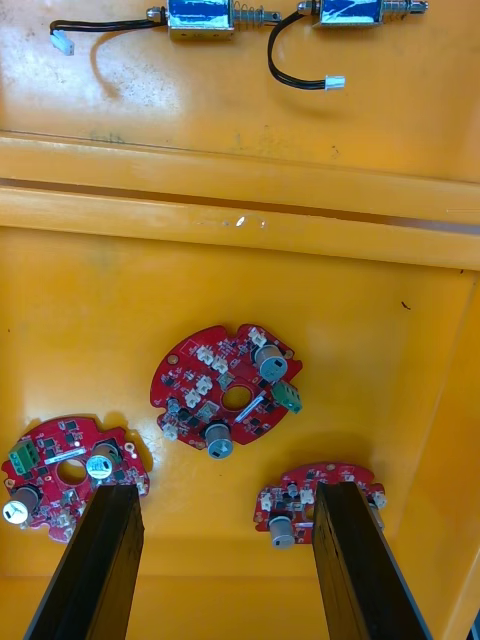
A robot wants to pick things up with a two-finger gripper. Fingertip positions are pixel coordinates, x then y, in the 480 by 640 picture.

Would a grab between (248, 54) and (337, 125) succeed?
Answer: Yes

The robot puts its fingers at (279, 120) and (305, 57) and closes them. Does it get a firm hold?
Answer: Yes

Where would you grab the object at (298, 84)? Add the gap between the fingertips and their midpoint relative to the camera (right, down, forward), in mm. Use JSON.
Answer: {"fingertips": [[284, 130], [321, 52]], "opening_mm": 38, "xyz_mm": [35, -107, 191]}

